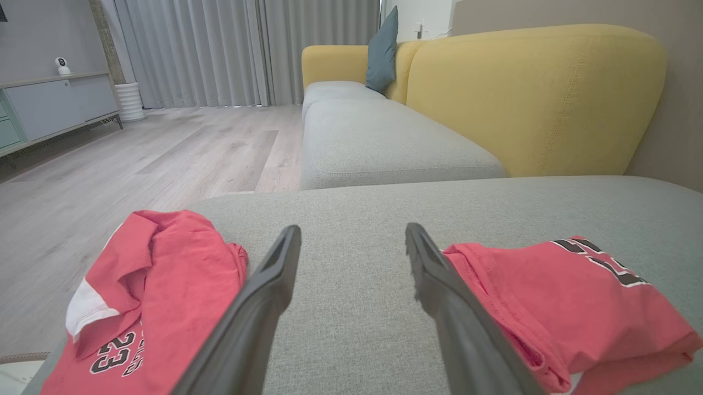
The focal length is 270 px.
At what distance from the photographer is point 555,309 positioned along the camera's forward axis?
20.1 centimetres

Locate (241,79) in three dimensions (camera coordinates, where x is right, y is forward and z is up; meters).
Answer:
(-1.399, 3.364, 1.660)

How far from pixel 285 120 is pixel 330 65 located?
71.4 centimetres

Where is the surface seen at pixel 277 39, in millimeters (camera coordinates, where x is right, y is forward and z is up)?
(-904, 3228, 2090)

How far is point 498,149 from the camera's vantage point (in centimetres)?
81.2

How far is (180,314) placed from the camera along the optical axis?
0.745 feet

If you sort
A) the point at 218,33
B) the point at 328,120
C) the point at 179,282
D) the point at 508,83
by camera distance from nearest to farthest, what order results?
the point at 179,282, the point at 508,83, the point at 328,120, the point at 218,33

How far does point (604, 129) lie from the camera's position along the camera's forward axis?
0.63 meters

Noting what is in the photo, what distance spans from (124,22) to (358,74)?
2.82 metres

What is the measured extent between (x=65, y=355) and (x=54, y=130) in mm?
2451

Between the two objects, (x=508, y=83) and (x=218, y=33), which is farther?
(x=218, y=33)

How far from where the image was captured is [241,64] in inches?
128.98

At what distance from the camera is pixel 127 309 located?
253mm

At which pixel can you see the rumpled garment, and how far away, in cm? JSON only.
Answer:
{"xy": [158, 274], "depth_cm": 25.3}

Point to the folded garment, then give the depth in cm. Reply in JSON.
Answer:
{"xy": [565, 296], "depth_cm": 20.6}

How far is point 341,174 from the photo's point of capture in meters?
0.67

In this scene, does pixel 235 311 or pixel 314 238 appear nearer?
pixel 235 311

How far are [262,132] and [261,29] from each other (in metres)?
1.72

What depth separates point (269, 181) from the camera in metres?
1.42
